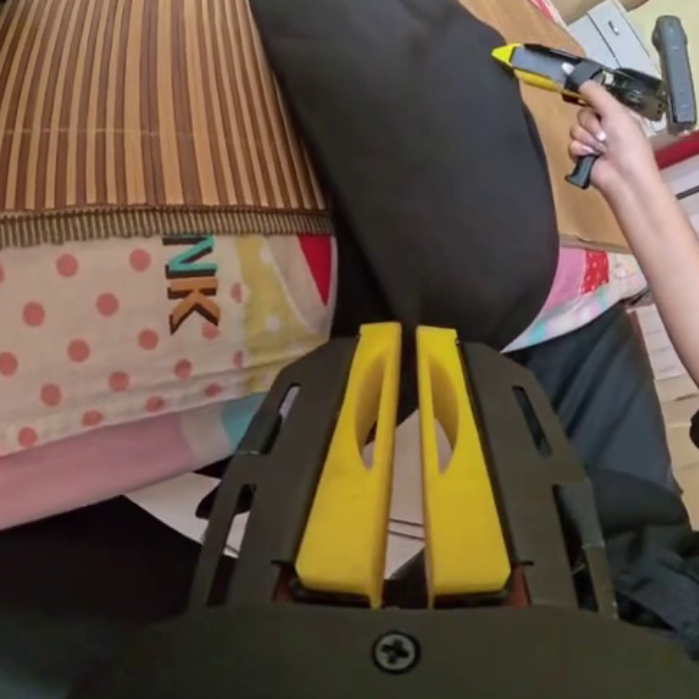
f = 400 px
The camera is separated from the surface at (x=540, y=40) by 0.844 metres.
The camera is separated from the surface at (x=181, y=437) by 0.256 metres.
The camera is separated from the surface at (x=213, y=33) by 0.240 metres.
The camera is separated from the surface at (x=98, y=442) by 0.206 metres.
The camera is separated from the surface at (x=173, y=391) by 0.222 metres.
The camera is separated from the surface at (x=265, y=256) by 0.238 metres.
